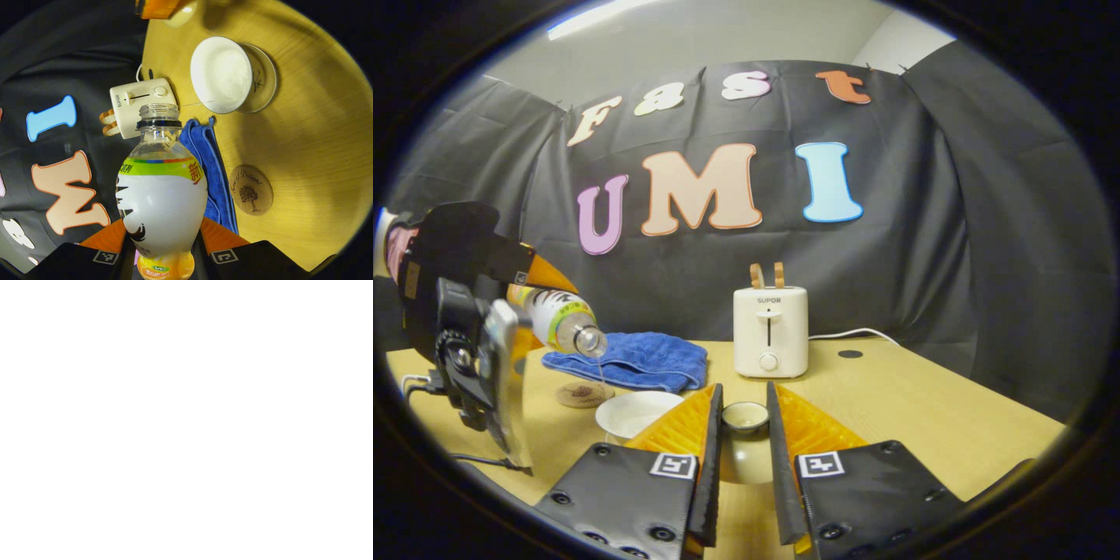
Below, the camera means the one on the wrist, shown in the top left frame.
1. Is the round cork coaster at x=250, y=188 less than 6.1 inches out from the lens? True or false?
False
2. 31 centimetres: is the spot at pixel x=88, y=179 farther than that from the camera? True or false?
True
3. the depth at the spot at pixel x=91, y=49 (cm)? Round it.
Around 59 centimetres
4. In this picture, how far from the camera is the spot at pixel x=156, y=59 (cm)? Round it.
Around 44 centimetres
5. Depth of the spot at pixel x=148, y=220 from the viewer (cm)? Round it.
Around 7 centimetres
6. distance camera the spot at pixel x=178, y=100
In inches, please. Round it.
Around 15 inches
